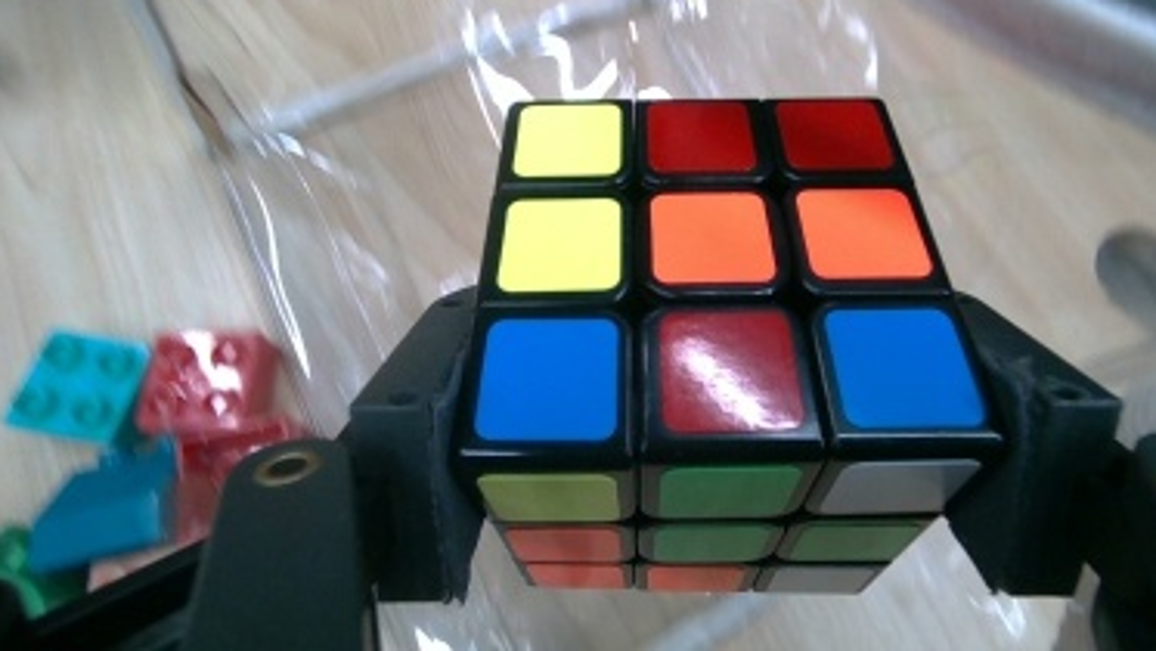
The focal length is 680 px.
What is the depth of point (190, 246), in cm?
24.6
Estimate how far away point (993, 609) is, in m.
0.236
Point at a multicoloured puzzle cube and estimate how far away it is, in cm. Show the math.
Pixel: (726, 420)
Edge pixels: (472, 345), (965, 345)
Span in pixels = 965 − 472 = 493 px
Real span ≈ 5.5 cm
Distance = focal length × real span ÷ span in pixels = 680 × 5.5 ÷ 493 = 7.6 cm
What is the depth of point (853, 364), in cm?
7.4
